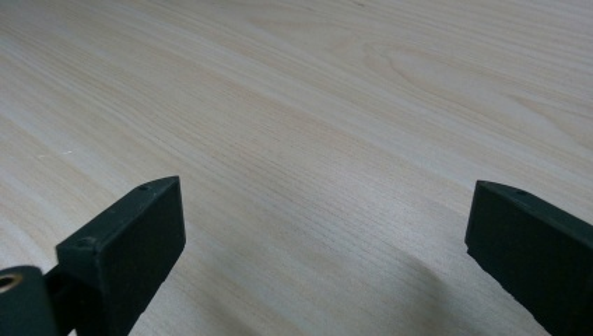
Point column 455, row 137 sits 14.5 cm from the camera.
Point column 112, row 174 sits 13.2 cm from the camera.
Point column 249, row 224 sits 11.9 cm from the camera.
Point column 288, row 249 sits 11.3 cm from the camera.
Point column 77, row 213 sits 12.1 cm from the camera.
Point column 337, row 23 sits 20.0 cm from the camera.
